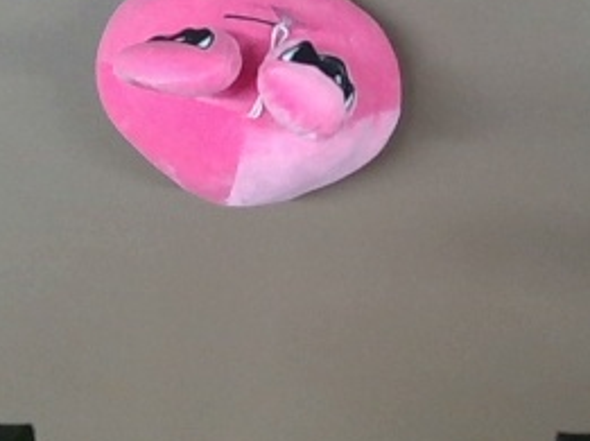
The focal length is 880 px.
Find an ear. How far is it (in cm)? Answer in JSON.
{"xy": [195, 62], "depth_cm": 41.9}
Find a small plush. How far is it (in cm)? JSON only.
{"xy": [245, 78], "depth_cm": 45.8}
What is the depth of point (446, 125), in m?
0.603
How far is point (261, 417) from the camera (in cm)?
66.2
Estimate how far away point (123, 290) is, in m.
0.647
